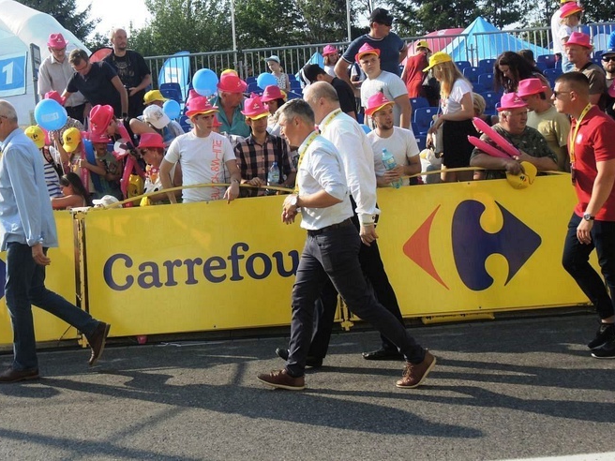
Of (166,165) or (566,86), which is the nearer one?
(566,86)

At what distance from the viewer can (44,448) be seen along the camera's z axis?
15.5 feet

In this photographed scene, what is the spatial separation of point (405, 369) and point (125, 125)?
629cm

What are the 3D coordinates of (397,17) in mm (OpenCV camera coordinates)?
(5749, -13696, 56806)

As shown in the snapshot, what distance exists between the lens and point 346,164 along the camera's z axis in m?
5.69

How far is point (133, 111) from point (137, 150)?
3.16 metres

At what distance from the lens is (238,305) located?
743 cm

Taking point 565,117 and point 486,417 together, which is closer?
point 486,417

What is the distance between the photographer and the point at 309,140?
17.9 ft

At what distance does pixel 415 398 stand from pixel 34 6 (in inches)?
2463

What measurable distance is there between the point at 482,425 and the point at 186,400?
1900mm

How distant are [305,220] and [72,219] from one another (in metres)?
2.68

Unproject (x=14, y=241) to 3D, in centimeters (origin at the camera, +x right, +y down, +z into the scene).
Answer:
(-206, 8, 624)

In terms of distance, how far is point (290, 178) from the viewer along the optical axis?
796 centimetres

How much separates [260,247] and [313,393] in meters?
2.13

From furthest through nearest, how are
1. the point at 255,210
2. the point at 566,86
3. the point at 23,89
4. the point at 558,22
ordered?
the point at 23,89, the point at 558,22, the point at 255,210, the point at 566,86

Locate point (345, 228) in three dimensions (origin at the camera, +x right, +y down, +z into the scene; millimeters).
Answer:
(237, -15, 5531)

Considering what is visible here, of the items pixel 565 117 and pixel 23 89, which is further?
pixel 23 89

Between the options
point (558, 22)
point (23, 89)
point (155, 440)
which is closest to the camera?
point (155, 440)

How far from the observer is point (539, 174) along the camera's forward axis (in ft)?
25.2

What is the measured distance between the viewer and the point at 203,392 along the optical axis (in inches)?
226

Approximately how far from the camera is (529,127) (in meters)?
7.63

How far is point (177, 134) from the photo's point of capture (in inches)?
394
